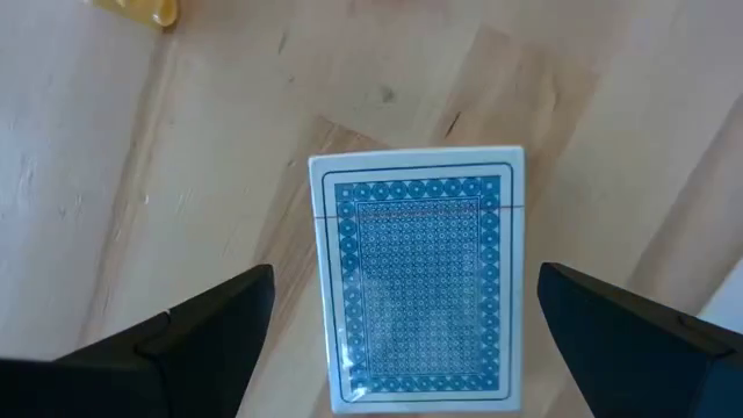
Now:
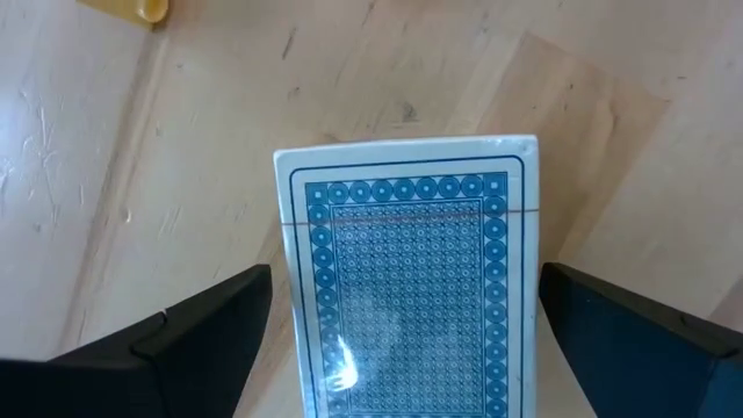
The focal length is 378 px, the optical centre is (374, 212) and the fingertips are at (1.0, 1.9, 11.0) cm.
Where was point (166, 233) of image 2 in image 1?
[182, 211]
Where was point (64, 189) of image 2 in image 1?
[86, 178]
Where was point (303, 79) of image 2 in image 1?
[297, 71]
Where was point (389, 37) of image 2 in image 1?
[369, 32]
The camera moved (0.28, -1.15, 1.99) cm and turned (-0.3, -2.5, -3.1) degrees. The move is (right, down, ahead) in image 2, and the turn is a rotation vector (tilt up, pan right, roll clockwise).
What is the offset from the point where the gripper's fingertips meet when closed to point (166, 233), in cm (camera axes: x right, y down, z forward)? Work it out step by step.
Match in image 1: (182, 211)
Lens distortion: small
Without the rotation = (182, 211) rotated by (0.3, 2.5, 3.1) degrees = (203, 199)
Shift in x = 203 − 166 = 37 px
Pixels from centre = 203 − 374 = -171 px
Depth = (focal length × move right − pixels from centre × move ahead) / shift = (378 × 0.28 − (-171) × 1.99) / 37 = (105.84 − (-340.29)) / 37 = 446.13 / 37 = 12.1 cm
Right of the camera = (x − centre x) × depth / focal length = (166 − 374) × 12.1 / 378 = -6.7 cm
Down from the camera = (y − centre y) × depth / focal length = (233 − 212) × 12.1 / 378 = 0.7 cm
Offset = (right, down, depth) − fingertips = (-6.7, 0.7, 12.1) − (1.0, 1.9, 11.0) = (-7.7, -1.2, 1.1) cm
Between the fingers? no
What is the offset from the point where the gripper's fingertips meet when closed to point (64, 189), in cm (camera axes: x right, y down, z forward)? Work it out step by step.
Match in image 1: (86, 178)
Lens distortion: small
Without the rotation = (86, 178) rotated by (0.3, 2.5, 3.1) degrees = (113, 162)
Shift in x = 113 − 64 = 49 px
Pixels from centre = 113 − 374 = -261 px
Depth = (focal length × move right − pixels from centre × move ahead) / shift = (378 × 0.28 − (-261) × 1.99) / 49 = (105.84 − (-519.39)) / 49 = 625.23 / 49 = 12.8 cm
Right of the camera ≈ -10.7 cm
Down from the camera ≈ -0.8 cm
Offset = (right, down, depth) − fingertips = (-10.7, -0.8, 12.8) − (1.0, 1.9, 11.0) = (-11.7, -2.7, 1.8) cm
Between the fingers? no
